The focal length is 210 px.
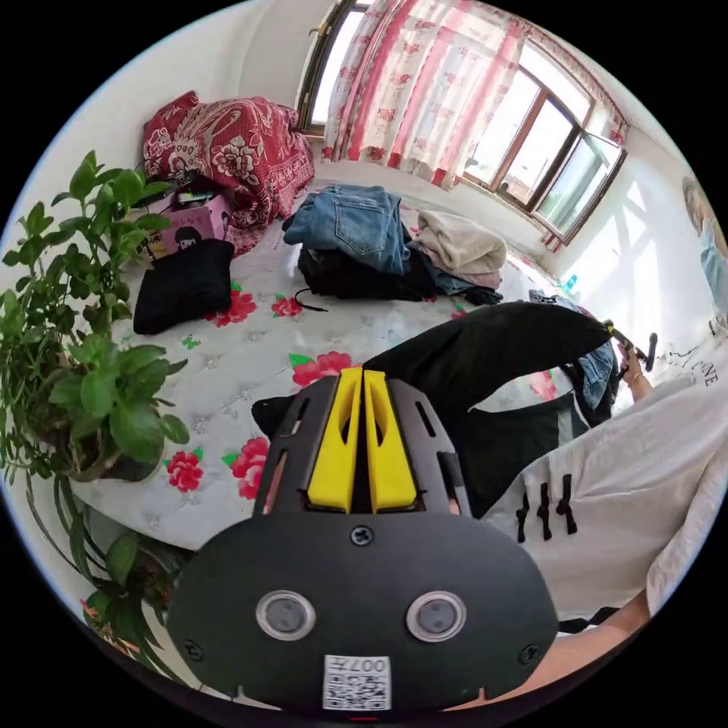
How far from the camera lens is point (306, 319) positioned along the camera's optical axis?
0.478 metres

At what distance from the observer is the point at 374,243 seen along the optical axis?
420mm

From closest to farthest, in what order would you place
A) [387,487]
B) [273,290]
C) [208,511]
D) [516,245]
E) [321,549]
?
[321,549] < [387,487] < [208,511] < [273,290] < [516,245]

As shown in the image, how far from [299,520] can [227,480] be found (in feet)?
1.085

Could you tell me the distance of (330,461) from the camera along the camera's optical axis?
71mm

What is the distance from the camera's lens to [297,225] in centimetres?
39.1

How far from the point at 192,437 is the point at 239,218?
2.186 ft

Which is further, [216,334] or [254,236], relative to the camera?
[254,236]

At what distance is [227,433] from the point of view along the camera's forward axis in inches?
12.26

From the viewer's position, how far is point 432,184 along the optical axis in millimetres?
1143

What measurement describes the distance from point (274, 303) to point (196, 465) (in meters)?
0.388

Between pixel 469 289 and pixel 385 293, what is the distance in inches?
13.45

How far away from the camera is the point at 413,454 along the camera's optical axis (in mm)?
73

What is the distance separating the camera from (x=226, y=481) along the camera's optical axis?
0.269m

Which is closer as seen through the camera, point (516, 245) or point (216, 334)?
point (216, 334)

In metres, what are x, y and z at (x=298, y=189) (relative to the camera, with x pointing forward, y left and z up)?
(0.923, 0.389, 1.023)

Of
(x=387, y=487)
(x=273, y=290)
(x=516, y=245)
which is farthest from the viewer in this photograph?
(x=516, y=245)

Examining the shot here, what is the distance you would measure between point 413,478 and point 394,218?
0.611 meters

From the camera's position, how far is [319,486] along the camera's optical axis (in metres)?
0.063

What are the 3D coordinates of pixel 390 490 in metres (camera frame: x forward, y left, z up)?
(0.062, -0.008, -0.039)

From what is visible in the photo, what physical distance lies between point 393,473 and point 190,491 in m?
0.378

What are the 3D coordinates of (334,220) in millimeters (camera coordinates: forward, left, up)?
(392, 70, 321)
